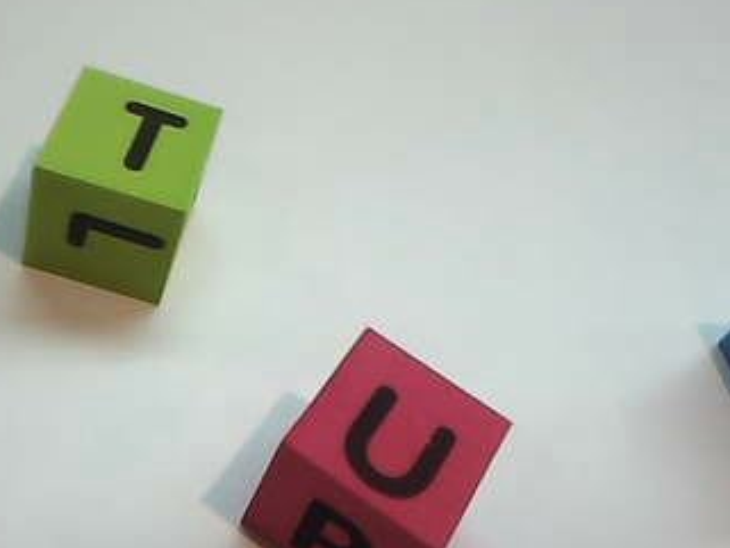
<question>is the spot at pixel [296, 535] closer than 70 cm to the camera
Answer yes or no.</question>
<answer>yes</answer>
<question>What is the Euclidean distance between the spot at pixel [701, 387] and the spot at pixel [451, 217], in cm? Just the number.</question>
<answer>11.5</answer>
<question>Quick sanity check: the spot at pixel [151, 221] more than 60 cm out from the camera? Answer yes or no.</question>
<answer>no</answer>
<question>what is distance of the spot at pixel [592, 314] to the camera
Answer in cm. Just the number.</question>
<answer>41.4</answer>
